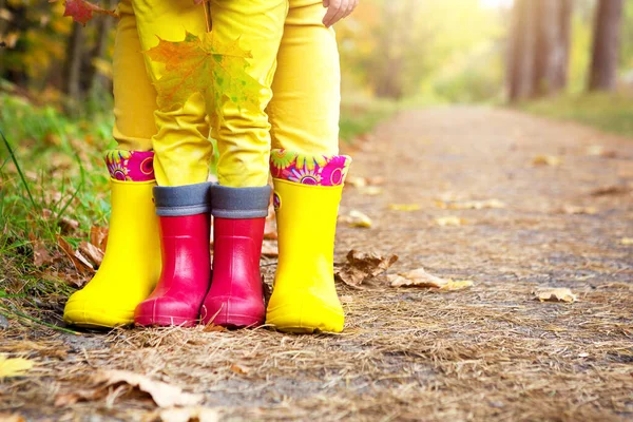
Question: How long do you think the pair of pink boots at pixel 193,257 is?
[1] 0.33 metres
[2] 1.09 metres
[3] 0.18 metres
[4] 0.60 metres
Answer: [3]

Question: Let's figure out how wide the orange maple leaf at pixel 204,73 is.
[1] 0.15 metres
[2] 0.22 metres
Answer: [1]

Question: Give me a length estimate for the yellow rubber boot at pixel 306,243.
[1] 0.23 metres
[2] 0.05 metres
[3] 0.11 metres
[4] 0.51 metres
Answer: [1]

Question: How long is it, the rolled boot cuff at pixel 309,168?
[1] 0.19 metres
[2] 0.10 metres
Answer: [2]

Question: I'm curious how long the pair of yellow boots at pixel 295,251 is.
[1] 0.36 metres
[2] 0.59 metres
Answer: [1]

Question: Sanity check: how long is the grey sock cuff at pixel 183,199 really?
[1] 0.10 metres
[2] 0.15 metres
[3] 0.07 metres
[4] 0.21 metres
Answer: [3]

